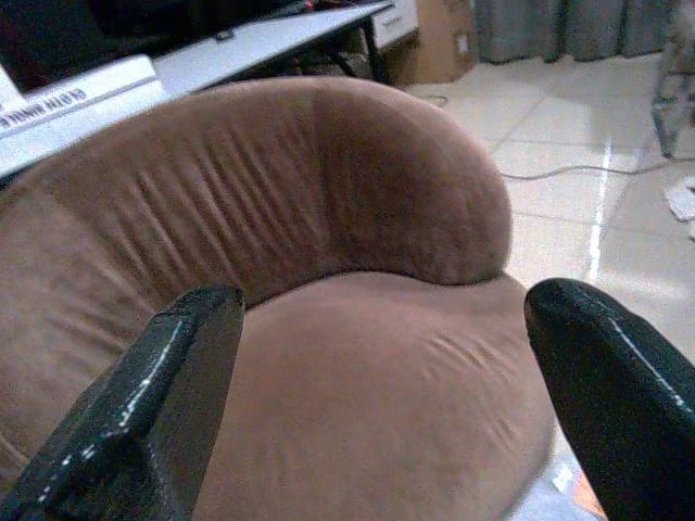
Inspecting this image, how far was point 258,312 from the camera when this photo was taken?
0.811 m

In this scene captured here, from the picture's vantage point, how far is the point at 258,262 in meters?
0.794

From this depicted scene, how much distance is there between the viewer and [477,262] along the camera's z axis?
0.707m

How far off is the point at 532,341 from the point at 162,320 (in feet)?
0.259

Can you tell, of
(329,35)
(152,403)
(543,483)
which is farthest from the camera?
(329,35)

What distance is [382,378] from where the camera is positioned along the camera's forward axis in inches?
23.43

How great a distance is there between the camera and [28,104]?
102.9 cm

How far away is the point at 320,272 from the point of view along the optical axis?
844 millimetres

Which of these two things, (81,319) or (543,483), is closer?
(543,483)

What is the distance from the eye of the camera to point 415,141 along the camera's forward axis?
683 millimetres

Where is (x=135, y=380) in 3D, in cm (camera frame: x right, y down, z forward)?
(-3.0, 1.7, 6.3)

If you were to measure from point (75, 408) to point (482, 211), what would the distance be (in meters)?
0.656

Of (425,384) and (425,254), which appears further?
(425,254)

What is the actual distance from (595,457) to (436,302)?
64.4cm

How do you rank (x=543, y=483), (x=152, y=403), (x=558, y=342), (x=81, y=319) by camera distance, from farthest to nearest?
(x=81, y=319) > (x=543, y=483) > (x=558, y=342) > (x=152, y=403)

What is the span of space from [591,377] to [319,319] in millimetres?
665

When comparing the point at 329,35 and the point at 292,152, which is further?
the point at 329,35

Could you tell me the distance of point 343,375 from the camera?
61.3 cm

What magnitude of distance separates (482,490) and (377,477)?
11.6 centimetres

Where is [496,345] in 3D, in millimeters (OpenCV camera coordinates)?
(206, 119, 614)

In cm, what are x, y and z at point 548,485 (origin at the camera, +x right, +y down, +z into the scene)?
(22.2, 24.9, 48.6)

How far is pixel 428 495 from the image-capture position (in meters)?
0.480

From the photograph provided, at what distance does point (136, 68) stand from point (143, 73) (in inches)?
0.78
